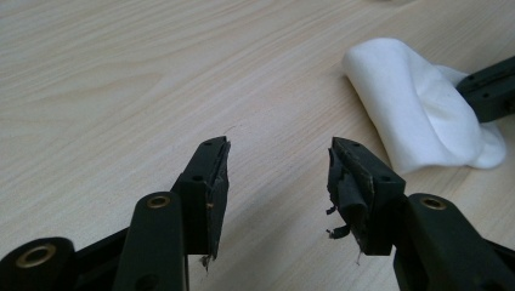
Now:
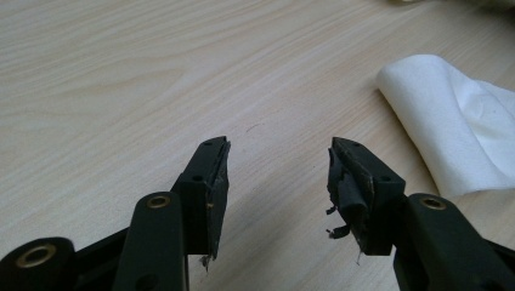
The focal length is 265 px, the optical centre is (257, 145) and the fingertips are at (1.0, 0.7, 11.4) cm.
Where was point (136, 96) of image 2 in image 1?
[114, 101]
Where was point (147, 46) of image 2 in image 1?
[126, 51]
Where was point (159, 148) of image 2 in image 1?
[136, 152]
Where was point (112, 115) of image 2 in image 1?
[89, 121]
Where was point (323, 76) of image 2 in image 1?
[303, 76]
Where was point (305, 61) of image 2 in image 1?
[284, 61]
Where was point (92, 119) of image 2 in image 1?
[69, 125]
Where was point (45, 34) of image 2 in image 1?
[22, 41]
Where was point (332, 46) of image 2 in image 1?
[312, 45]
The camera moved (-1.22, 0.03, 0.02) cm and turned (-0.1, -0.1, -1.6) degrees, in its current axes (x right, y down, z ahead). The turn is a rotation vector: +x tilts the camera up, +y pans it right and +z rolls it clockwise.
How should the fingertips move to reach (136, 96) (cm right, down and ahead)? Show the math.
In image 1: (114, 101)
Lens distortion: small
Without the rotation = (114, 101) rotated by (0.1, 0.1, 1.6) degrees = (116, 97)
Shift in x = 116 - 136 = -20 px
Pixels from centre = 116 - 257 = -141 px
Depth = (focal length * move right - pixels from centre * move ahead) / shift = (265 * (-1.22) - (-141) * 0.02) / (-20) = (-323.3 - (-2.82)) / (-20) = -320.48 / (-20) = 16.0 cm
Right of the camera = (x - centre x) * depth / focal length = (136 - 257) * 16.0 / 265 = -7.3 cm
Down from the camera = (y - centre y) * depth / focal length = (96 - 145) * 16.0 / 265 = -3.0 cm
Offset = (right, down, depth) - fingertips = (-7.3, -3.0, 16.0) - (1.0, 0.7, 11.4) = (-8.3, -3.7, 4.6) cm
Between the fingers? no
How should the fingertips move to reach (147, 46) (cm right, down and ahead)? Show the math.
In image 1: (126, 51)
Lens distortion: small
Without the rotation = (126, 51) rotated by (0.1, 0.1, 1.6) degrees = (129, 47)
Shift in x = 129 - 147 = -18 px
Pixels from centre = 129 - 257 = -128 px
Depth = (focal length * move right - pixels from centre * move ahead) / shift = (265 * (-1.22) - (-128) * 0.02) / (-18) = (-323.3 - (-2.56)) / (-18) = -320.74 / (-18) = 17.8 cm
Right of the camera = (x - centre x) * depth / focal length = (147 - 257) * 17.8 / 265 = -7.4 cm
Down from the camera = (y - centre y) * depth / focal length = (46 - 145) * 17.8 / 265 = -6.6 cm
Offset = (right, down, depth) - fingertips = (-7.4, -6.6, 17.8) - (1.0, 0.7, 11.4) = (-8.4, -7.3, 6.4) cm
Between the fingers? no
